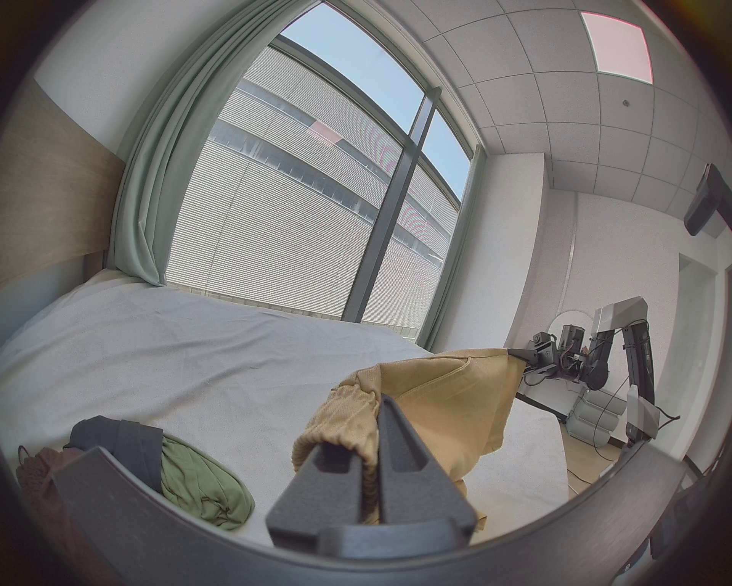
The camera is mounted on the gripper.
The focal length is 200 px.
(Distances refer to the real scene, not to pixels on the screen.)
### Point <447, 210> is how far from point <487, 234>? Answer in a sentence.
distance from point <487, 234> to point <447, 210> is roughly 0.55 metres

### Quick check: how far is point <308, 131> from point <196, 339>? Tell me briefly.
Straight-line distance, point <308, 131> to point <196, 339>: 1.30 metres.

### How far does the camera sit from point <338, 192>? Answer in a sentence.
The distance from the camera to point <338, 192> comes out to 1.30 metres.

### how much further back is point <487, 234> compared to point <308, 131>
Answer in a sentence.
Behind point <308, 131>, at a greater camera distance, sits point <487, 234>, by 1.01 metres.

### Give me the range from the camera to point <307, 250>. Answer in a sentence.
From the look of it, point <307, 250> is 1.27 metres from the camera.

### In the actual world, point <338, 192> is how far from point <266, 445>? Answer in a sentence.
Between point <338, 192> and point <266, 445>, the distance is 1.42 metres.

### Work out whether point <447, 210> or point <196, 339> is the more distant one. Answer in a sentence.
Looking at point <447, 210> and point <196, 339>, the one further back is point <447, 210>.

